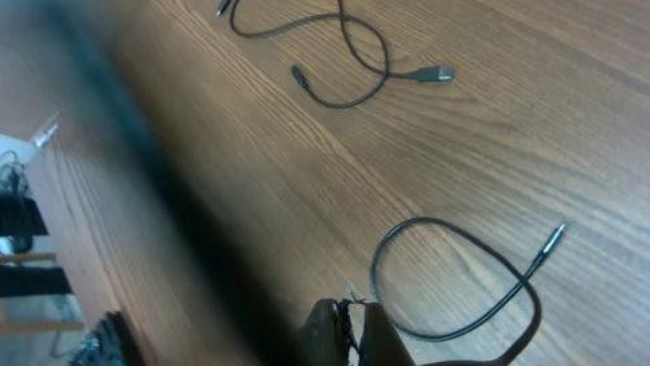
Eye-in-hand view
### Depth-wise, which is further back, the spot at (423, 74) or the spot at (514, 287)? Reply in plain English.
Of the spot at (423, 74) and the spot at (514, 287), the more distant from the viewpoint is the spot at (423, 74).

### Depth-wise, which is further back, the spot at (71, 63) or the spot at (423, 343)? Reply in plain English.
Of the spot at (71, 63) and the spot at (423, 343), the more distant from the viewpoint is the spot at (71, 63).

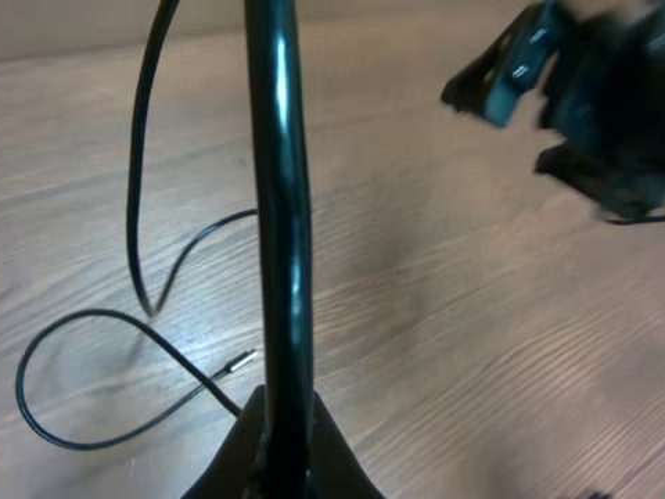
### Depth-wise, which is further back, the spot at (293, 413) or the spot at (74, 440)? Reply in plain English.
Of the spot at (293, 413) and the spot at (74, 440), the more distant from the viewpoint is the spot at (74, 440).

### Depth-wise, which is further back, the spot at (493, 229) or the spot at (72, 173)? Reply in plain English.
Of the spot at (493, 229) and the spot at (72, 173), the more distant from the viewpoint is the spot at (493, 229).

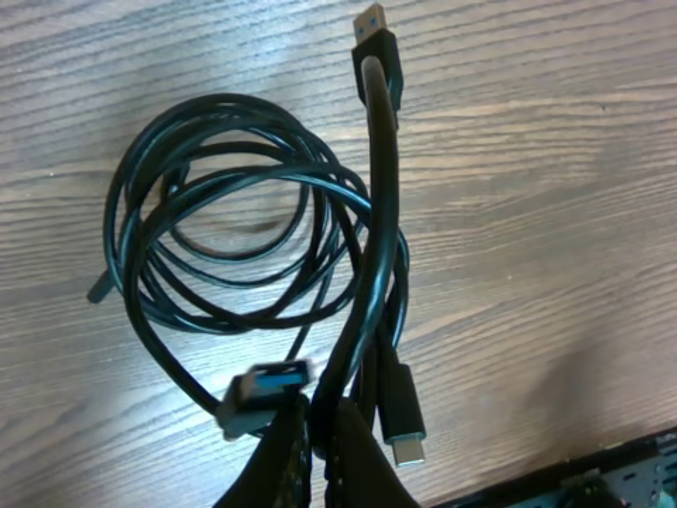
### Depth-wise, which is further back, the spot at (337, 460) or the spot at (95, 179)? Reply in plain English.
Of the spot at (337, 460) and the spot at (95, 179), the more distant from the viewpoint is the spot at (95, 179).

### Depth-wise, which is further back, the spot at (652, 253) or the spot at (189, 74)? Reply in plain English.
Of the spot at (652, 253) and the spot at (189, 74), the more distant from the viewpoint is the spot at (652, 253).

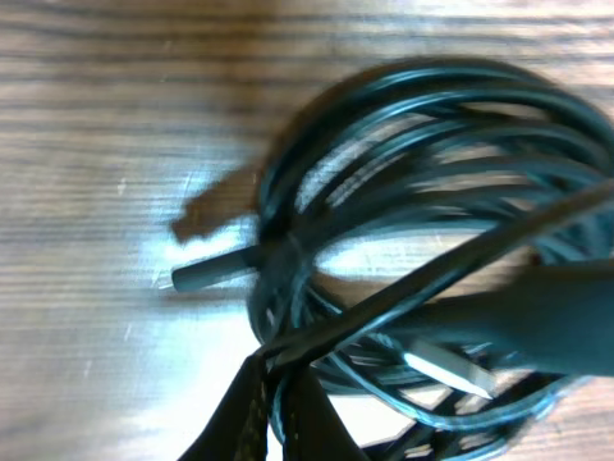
### Depth-wise, which is further back, the spot at (209, 414) or the spot at (397, 73)? Reply in plain English.
Of the spot at (209, 414) and the spot at (397, 73), the more distant from the viewpoint is the spot at (209, 414).

### Depth-wise, which is further back, the spot at (28, 287) or the spot at (8, 375)? Reply in plain English.
Of the spot at (28, 287) and the spot at (8, 375), the more distant from the viewpoint is the spot at (8, 375).

